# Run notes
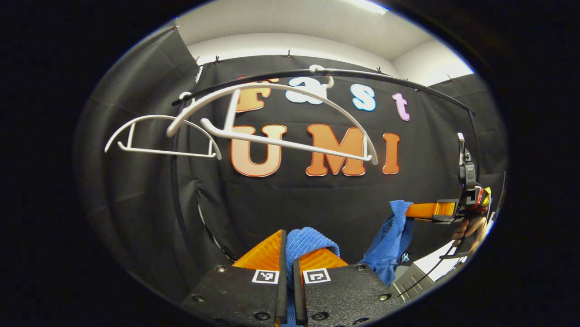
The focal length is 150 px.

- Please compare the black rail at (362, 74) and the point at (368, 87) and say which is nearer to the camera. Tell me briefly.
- The black rail at (362, 74) is nearer the lens.
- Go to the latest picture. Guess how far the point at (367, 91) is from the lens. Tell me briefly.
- The depth is 82.4 cm.
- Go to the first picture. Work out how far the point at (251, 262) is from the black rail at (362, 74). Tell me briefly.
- 36.1 cm
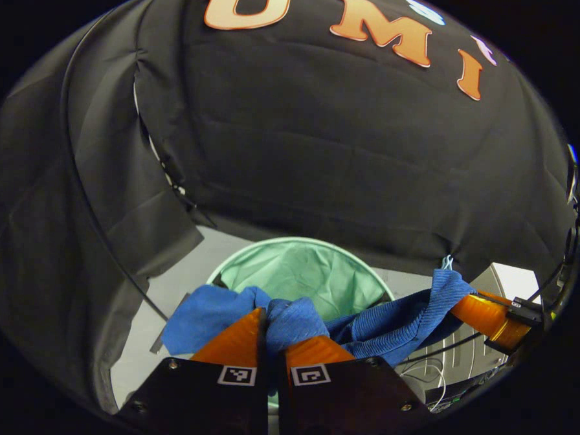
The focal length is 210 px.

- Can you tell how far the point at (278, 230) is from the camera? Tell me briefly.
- 102.2 cm from the camera.
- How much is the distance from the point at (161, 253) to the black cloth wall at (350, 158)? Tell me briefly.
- approx 94.3 cm
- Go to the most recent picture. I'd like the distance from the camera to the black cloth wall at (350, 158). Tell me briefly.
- The camera is 71.7 cm from the black cloth wall at (350, 158).
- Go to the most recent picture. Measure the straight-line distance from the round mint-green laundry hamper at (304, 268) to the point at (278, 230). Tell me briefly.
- They're about 56.7 cm apart.
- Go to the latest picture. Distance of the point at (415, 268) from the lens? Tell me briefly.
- Estimated at 111.5 cm.
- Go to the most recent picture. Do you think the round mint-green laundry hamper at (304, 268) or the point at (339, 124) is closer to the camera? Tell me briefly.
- The round mint-green laundry hamper at (304, 268), it seems.
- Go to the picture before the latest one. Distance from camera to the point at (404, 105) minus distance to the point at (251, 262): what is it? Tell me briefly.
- By about 75.6 cm.
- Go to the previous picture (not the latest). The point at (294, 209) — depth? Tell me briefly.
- Maybe 80.7 cm.
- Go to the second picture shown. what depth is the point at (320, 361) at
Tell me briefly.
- It's 8.1 cm away.
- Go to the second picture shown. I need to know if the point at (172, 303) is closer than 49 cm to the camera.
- no
